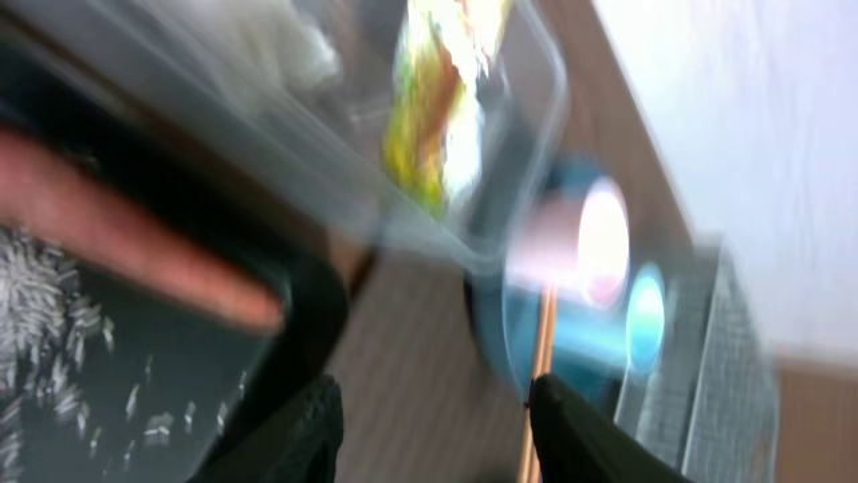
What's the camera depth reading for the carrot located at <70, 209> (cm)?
~14.5 cm

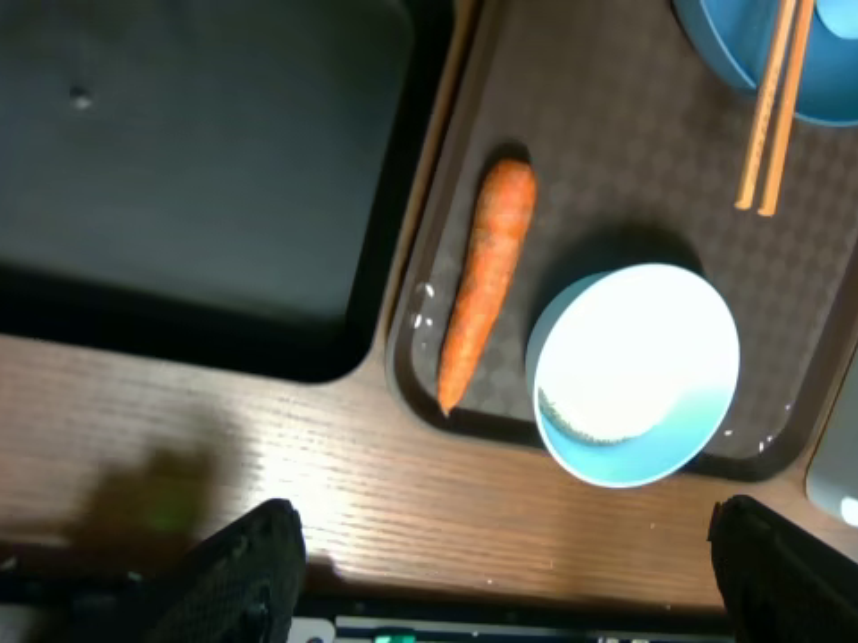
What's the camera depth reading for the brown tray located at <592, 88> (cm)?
~30.3 cm

